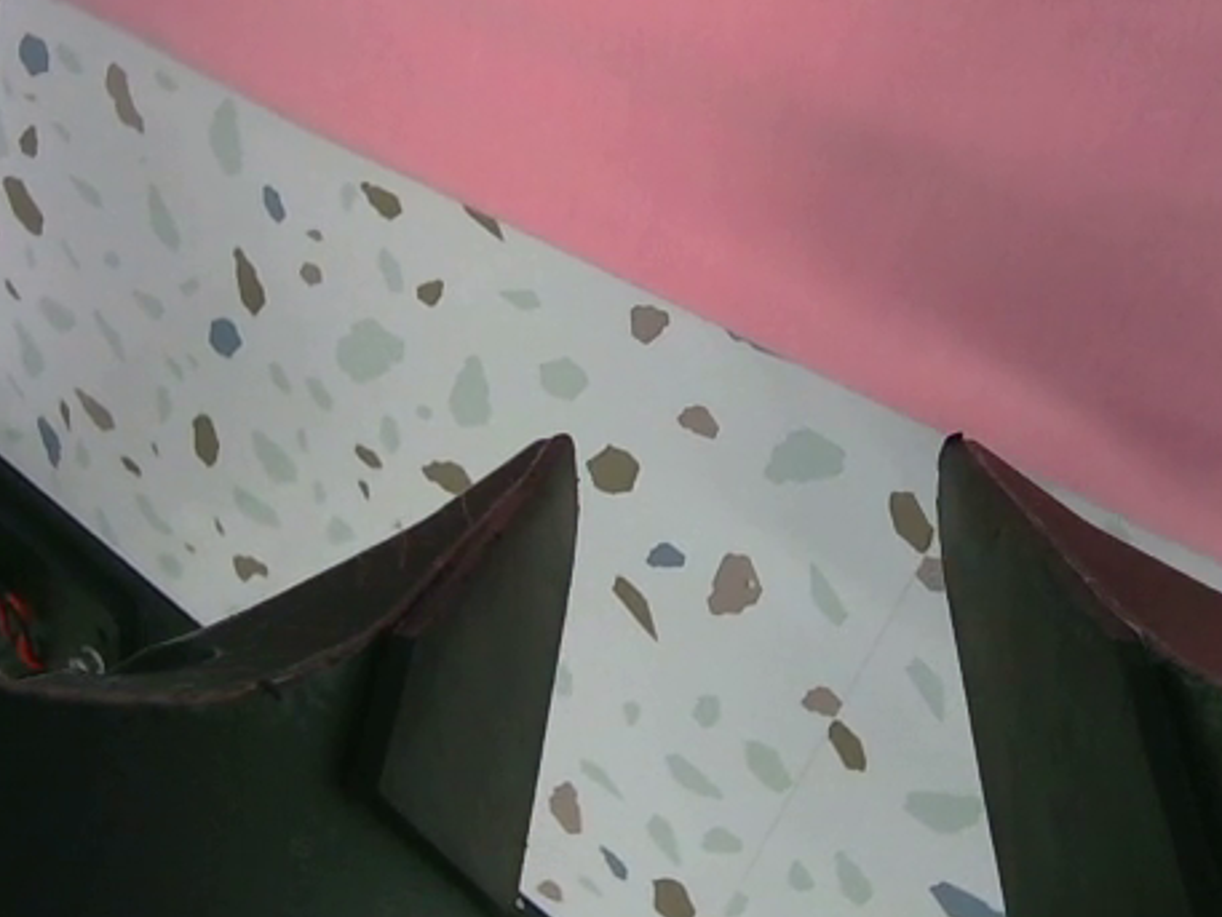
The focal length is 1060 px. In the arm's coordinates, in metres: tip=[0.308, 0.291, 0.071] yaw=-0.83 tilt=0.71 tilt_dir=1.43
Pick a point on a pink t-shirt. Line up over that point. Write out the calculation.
Pink t-shirt: pixel (1084, 60)
Spot straight below the gripper: (910, 337)
Offset right in the image ≈ 0.028 m
Offset up in the image ≈ 0.053 m
Image right, in the arm's axes = (cos(yaw), sin(yaw)) = (cos(-0.83), sin(-0.83)) = (0.675, -0.738)
Image up, in the arm's axes = (-sin(yaw), cos(yaw)) = (0.738, 0.675)
Move = offset right × image right + offset up × image up = 0.028 × (0.675, -0.738) + 0.053 × (0.738, 0.675) = (0.058, 0.015) m
Target = tip + move = (0.308, 0.291) + (0.058, 0.015) = (0.366, 0.306) m
Length of the move = √(0.058² + 0.015²) = 0.060 m
Lined up before moving (within 0.02 m)? 0.060 ≥ 0.02, so no
